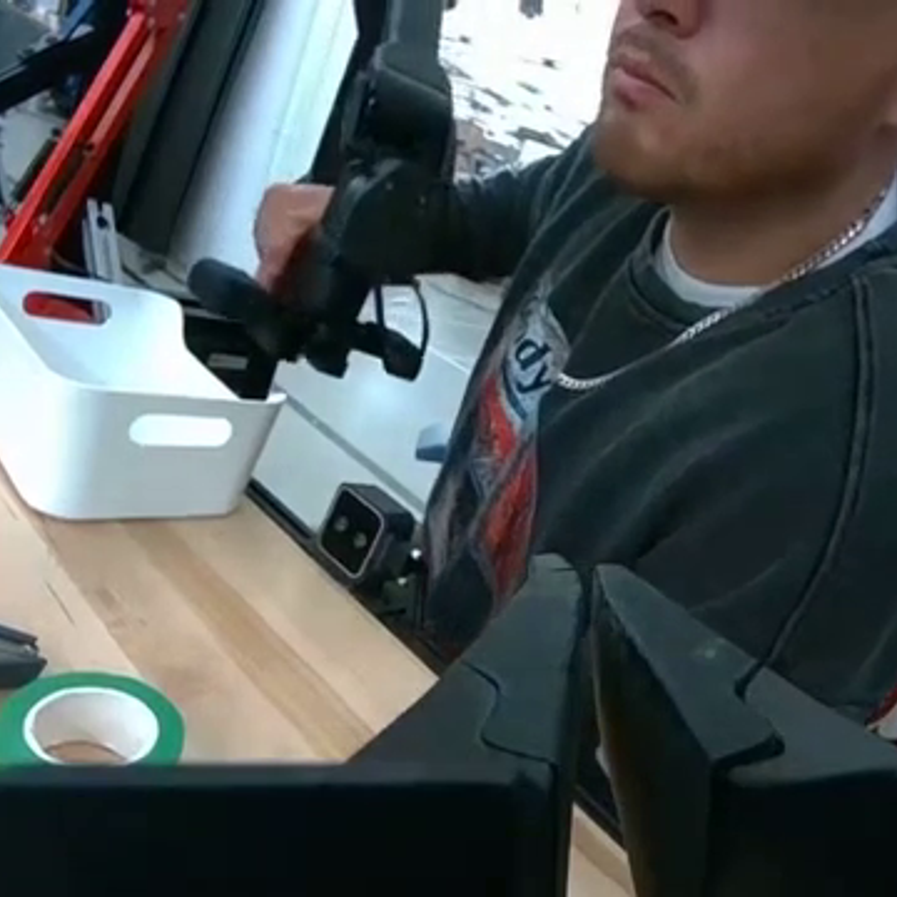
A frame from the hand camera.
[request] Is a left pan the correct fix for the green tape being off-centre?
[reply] Yes
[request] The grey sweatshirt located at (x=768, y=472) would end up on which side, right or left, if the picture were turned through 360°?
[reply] Right
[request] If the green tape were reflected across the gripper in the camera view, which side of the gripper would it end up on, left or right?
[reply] Right
